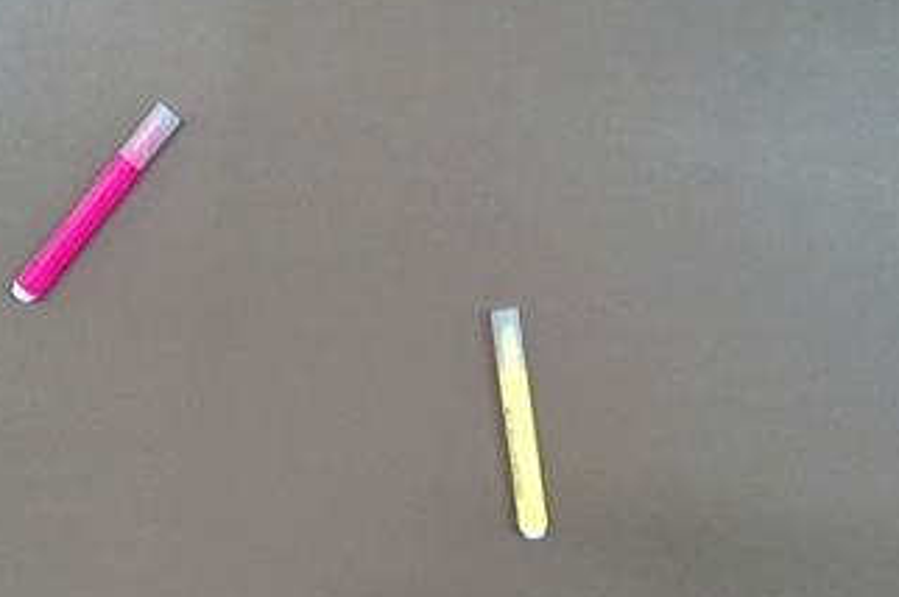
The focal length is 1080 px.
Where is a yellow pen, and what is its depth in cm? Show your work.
Location: (506, 325)
Opposite edges: (505, 311), (534, 538)
Size in pixels = √((534 - 505)² + (538 - 311)²) = 229 px
Physical size ≈ 13.2 cm
Distance from the camera = focal length × physical size / size in pixels = 1080 × 13.2 / 229 = 62.3 cm
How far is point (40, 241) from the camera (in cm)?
60.3
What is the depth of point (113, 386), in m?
0.61
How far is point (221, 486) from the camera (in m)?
0.62
